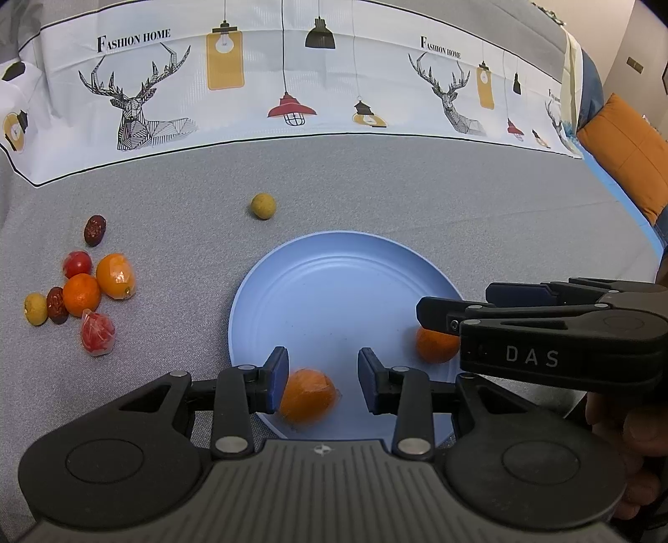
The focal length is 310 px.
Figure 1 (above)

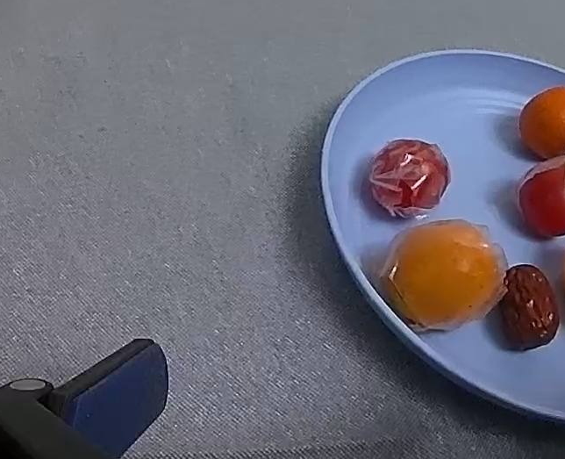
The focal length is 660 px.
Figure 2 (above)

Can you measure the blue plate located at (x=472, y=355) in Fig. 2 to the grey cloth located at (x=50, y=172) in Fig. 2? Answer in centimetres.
18.3 centimeters
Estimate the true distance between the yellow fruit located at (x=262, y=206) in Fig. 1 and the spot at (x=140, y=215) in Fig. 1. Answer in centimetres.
13.7 centimeters
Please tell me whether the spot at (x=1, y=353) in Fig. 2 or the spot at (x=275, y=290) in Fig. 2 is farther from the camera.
The spot at (x=275, y=290) in Fig. 2
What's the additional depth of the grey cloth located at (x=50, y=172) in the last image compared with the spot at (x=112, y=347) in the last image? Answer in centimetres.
4.3 centimeters
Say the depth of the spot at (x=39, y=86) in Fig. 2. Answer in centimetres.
29.2 centimeters
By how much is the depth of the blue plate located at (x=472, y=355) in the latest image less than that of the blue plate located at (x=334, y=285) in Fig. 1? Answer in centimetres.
4.4 centimeters
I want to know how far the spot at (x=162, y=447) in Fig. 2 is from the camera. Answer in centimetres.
20.0 centimeters
